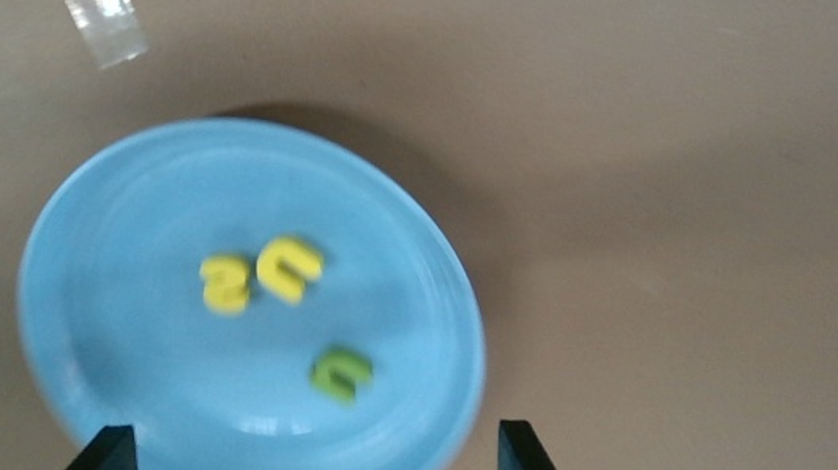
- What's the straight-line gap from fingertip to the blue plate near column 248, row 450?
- Distance is 14.7 cm.
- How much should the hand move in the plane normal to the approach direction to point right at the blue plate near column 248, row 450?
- You'd move 4.3 cm to the left and 6.6 cm down.
